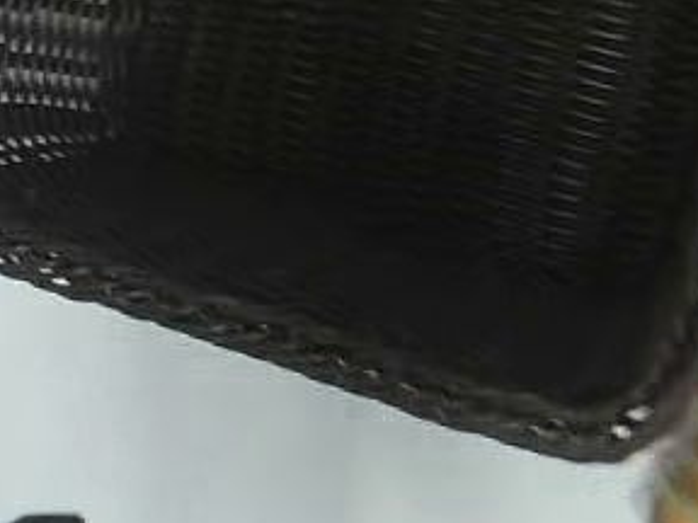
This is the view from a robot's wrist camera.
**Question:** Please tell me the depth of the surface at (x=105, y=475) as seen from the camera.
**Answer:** Depth: 50.4 cm.

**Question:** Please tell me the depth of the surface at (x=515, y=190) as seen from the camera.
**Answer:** Depth: 42.6 cm.

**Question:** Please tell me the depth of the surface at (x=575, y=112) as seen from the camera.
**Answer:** Depth: 42.2 cm.

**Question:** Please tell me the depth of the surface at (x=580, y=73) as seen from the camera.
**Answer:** Depth: 42.3 cm.

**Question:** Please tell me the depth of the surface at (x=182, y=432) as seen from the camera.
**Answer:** Depth: 50.1 cm.

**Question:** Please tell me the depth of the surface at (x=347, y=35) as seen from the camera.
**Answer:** Depth: 45.5 cm.

